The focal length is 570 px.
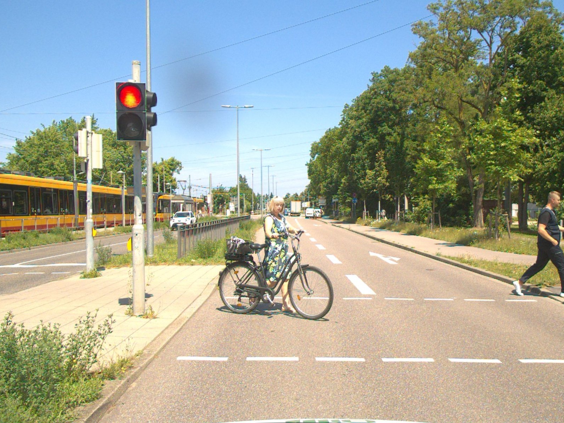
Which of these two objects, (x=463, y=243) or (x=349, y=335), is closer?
(x=349, y=335)

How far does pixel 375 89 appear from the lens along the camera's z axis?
202 feet

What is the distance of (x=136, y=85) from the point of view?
24.4ft

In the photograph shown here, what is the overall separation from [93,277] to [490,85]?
29.4 meters

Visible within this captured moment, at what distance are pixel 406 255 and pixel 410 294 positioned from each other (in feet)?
30.4

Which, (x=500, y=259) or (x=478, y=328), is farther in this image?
(x=500, y=259)

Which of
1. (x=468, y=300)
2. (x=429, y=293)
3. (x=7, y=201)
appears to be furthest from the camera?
(x=7, y=201)

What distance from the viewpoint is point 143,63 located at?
25.8ft

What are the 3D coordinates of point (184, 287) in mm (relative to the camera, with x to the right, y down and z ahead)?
(-1795, 1338, 10564)

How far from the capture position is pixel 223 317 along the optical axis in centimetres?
808

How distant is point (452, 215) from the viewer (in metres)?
42.7

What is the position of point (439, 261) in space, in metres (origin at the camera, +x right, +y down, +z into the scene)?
(4.80, 1.44, 17.22)

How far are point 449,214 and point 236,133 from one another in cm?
1693

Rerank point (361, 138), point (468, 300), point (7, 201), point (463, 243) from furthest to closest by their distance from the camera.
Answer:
1. point (361, 138)
2. point (7, 201)
3. point (463, 243)
4. point (468, 300)

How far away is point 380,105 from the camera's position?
58.0 metres

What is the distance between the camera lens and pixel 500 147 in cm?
2140

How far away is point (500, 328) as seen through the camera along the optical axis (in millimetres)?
7411

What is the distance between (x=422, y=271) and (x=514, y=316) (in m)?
5.94

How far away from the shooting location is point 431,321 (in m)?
7.78

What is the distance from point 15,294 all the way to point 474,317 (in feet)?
27.3

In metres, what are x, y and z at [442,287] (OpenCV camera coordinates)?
(3.13, 1.42, 11.05)

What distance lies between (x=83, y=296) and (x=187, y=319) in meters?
2.47

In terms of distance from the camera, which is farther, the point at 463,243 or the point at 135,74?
the point at 463,243
